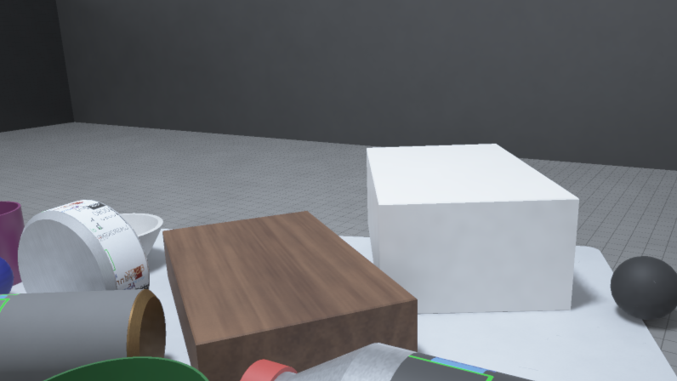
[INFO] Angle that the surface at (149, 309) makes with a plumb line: 1 deg
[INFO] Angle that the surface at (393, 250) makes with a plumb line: 0 deg
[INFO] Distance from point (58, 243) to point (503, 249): 27.5 cm
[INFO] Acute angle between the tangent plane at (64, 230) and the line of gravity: 0 deg
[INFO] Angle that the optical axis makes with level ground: 14 deg
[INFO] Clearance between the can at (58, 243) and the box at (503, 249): 14.6 cm
